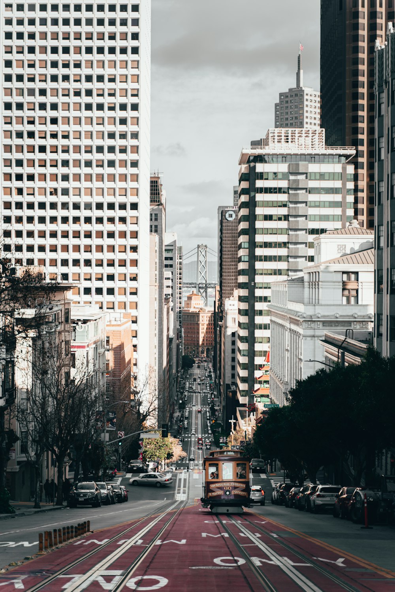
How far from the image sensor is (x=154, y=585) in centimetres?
1543

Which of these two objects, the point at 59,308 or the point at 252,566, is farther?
the point at 59,308

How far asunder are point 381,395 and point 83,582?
2367cm

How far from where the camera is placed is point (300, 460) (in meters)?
68.4

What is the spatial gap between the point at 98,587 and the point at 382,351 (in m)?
49.3

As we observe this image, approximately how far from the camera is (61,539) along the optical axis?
2253cm

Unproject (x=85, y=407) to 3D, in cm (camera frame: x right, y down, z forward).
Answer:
(-873, 873, 6184)

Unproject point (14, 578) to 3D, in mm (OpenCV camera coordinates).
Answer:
(-3754, 5807, 16234)

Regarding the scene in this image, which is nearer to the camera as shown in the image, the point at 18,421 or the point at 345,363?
the point at 18,421

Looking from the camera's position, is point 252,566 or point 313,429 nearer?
point 252,566

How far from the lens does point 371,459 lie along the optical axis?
153 ft

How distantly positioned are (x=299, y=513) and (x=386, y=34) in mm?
38161

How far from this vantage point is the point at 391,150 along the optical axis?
59.1 metres

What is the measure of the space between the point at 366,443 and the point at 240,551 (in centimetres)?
2507

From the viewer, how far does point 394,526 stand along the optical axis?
32188 millimetres

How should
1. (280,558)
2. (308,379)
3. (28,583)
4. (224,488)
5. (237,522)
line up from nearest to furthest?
(28,583) < (280,558) < (237,522) < (224,488) < (308,379)

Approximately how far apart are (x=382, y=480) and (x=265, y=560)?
1585 cm

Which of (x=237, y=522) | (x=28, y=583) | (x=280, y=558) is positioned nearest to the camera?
(x=28, y=583)

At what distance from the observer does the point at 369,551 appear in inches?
866

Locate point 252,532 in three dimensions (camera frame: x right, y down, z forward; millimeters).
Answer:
(1855, 7984, 26594)

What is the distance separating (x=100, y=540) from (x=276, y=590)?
10.2 m

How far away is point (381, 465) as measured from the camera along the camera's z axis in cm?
6481

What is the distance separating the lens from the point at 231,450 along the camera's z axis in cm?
4291
